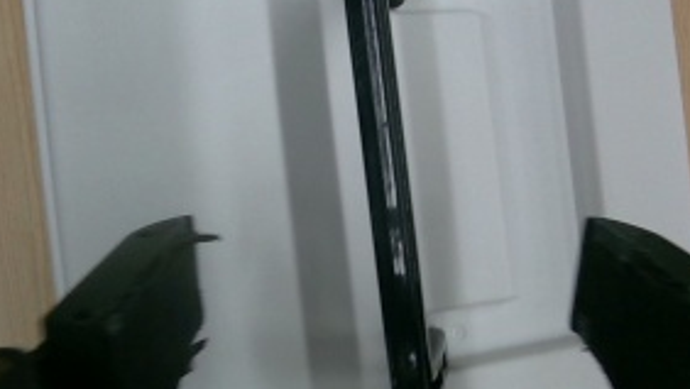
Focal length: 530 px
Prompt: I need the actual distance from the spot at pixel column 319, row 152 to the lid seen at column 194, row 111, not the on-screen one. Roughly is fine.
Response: ~0.03 m

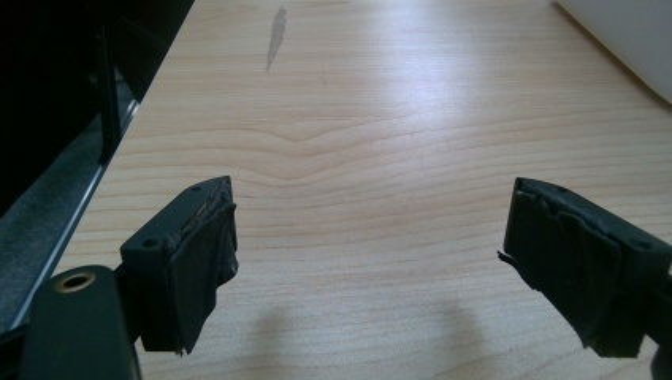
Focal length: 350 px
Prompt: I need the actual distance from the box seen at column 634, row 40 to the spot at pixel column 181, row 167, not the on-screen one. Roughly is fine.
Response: ~0.25 m

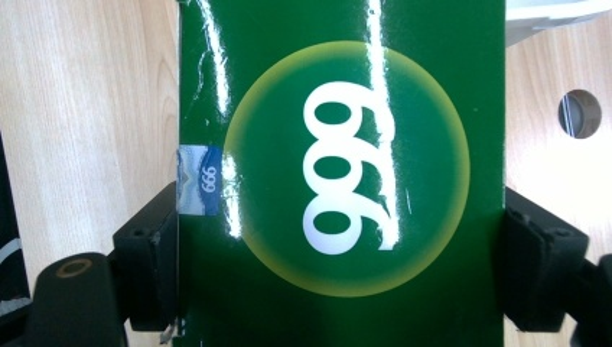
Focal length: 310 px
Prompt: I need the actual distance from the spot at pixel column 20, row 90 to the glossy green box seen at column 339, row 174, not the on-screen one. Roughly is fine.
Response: ~0.29 m

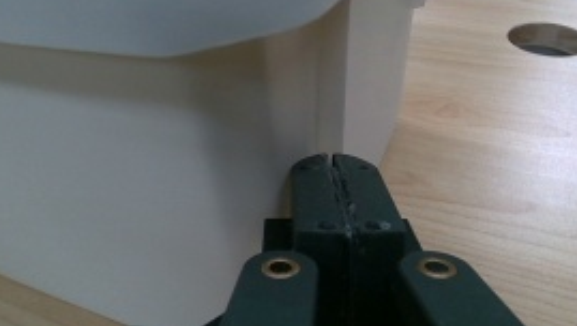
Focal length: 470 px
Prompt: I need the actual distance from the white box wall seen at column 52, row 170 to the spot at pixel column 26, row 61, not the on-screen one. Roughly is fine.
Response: ~0.04 m

